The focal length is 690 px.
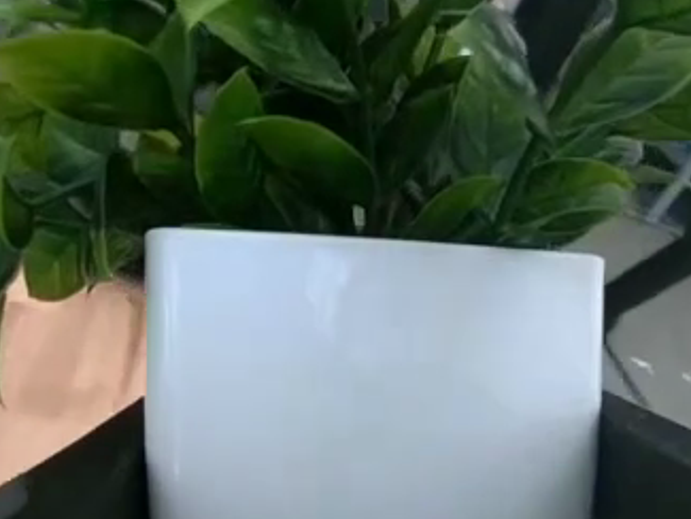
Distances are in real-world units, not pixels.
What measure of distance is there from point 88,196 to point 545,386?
0.227 feet

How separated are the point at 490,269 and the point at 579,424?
0.95 inches

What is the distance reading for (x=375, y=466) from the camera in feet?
0.260

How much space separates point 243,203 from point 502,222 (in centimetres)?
3.7

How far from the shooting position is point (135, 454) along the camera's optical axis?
8.2 centimetres

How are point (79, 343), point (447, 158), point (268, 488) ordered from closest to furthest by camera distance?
point (268, 488) → point (447, 158) → point (79, 343)

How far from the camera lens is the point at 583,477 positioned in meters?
0.089

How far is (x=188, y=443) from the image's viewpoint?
0.079 meters

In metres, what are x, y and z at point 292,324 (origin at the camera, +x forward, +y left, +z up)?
(0.079, 0.006, -0.007)

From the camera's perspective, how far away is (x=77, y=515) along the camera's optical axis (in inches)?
2.60

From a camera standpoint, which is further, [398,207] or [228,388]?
[398,207]

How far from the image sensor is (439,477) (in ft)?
0.265

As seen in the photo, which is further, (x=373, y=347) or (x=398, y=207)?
(x=398, y=207)

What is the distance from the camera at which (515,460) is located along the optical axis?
83mm

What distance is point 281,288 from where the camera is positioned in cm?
7.9

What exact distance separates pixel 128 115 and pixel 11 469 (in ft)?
1.886

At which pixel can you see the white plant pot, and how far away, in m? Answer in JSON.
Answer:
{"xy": [371, 449], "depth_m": 0.079}

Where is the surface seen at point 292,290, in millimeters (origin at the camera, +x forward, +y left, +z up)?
(79, 6, -4)
